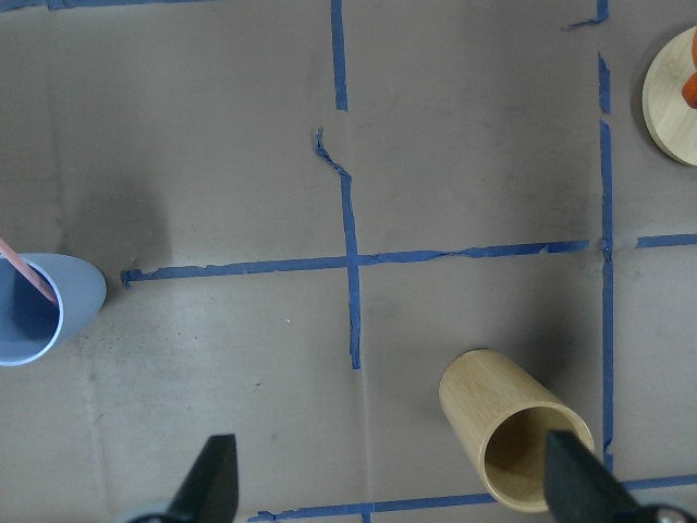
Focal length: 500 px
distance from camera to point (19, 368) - 18 inches.
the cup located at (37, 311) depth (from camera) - 17 inches.
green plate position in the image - No green plate visible.
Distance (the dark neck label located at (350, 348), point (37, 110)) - Dark neck label not found.
